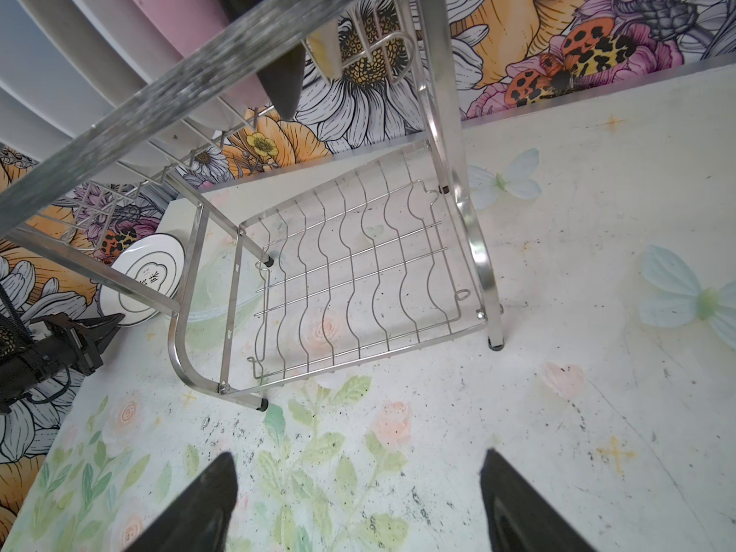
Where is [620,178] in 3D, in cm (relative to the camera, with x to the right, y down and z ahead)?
(29.3, -10.5, 37.4)

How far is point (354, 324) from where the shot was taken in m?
0.411

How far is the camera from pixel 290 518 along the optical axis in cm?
33.2

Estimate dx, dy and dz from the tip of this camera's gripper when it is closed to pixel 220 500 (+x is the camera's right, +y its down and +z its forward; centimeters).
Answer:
(-3.7, 0.2, -1.4)

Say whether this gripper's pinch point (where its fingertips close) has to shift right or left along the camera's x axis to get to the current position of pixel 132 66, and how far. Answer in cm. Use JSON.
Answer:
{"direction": "left", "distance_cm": 9.0}

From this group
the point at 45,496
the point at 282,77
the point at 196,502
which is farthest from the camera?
the point at 45,496

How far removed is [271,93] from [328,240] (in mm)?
358

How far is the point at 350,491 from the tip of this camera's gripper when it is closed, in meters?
0.282

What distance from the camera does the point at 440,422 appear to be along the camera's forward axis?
0.324 meters

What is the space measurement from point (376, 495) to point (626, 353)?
0.276 m

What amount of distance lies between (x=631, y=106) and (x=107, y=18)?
53.5 cm

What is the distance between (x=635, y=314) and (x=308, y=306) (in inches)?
14.85

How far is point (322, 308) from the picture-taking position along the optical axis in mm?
440

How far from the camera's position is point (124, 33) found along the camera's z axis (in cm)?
11.4

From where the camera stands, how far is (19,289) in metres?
0.530

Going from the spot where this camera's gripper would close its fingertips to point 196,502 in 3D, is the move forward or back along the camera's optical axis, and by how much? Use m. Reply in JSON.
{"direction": "back", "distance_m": 0.024}

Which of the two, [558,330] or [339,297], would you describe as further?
[339,297]

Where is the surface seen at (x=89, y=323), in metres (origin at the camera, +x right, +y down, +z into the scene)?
(-0.492, 0.079, 0.525)

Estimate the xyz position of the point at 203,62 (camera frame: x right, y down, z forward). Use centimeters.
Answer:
(-5.1, -6.2, 9.7)

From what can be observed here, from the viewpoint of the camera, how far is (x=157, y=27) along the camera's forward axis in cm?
11.7

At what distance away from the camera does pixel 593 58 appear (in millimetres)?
444

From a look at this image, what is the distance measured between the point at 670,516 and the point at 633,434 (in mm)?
55

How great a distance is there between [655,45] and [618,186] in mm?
209

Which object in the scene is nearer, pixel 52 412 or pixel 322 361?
pixel 322 361

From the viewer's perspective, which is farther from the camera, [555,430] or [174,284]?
[174,284]

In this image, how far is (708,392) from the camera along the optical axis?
264mm

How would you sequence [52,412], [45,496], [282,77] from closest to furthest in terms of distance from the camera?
[282,77] → [45,496] → [52,412]
